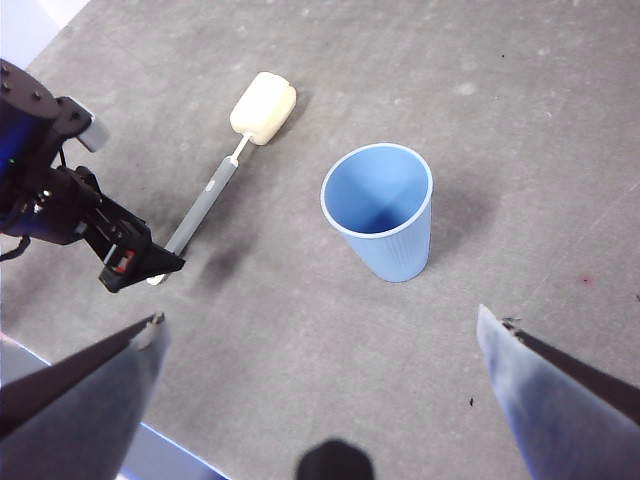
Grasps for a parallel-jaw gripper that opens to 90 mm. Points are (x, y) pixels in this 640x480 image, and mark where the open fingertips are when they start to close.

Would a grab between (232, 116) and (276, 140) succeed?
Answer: Yes

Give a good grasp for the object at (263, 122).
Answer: [[222, 155], [251, 173]]

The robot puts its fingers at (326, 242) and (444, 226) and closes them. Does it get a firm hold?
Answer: Yes

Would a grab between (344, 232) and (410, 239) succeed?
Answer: No

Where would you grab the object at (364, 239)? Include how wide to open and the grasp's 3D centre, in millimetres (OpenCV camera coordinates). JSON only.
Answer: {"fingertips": [[325, 238], [442, 228]], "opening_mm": 90, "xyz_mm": [41, -4, 341]}

